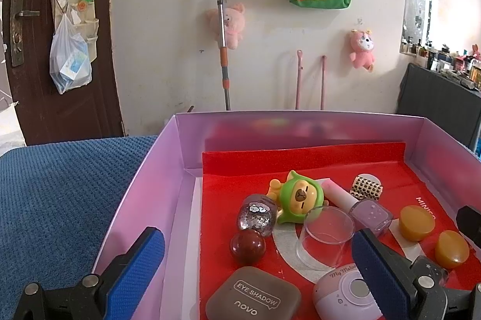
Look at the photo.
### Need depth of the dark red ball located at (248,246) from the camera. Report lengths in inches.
approximately 6.3 inches

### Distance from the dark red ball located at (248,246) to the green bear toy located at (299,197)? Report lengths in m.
approximately 0.058 meters

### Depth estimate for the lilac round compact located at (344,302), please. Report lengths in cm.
approximately 11.7 centimeters

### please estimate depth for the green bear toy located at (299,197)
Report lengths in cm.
approximately 18.8 centimeters

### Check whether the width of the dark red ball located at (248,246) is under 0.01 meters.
no

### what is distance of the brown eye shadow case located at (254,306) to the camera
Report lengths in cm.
approximately 12.0 centimeters

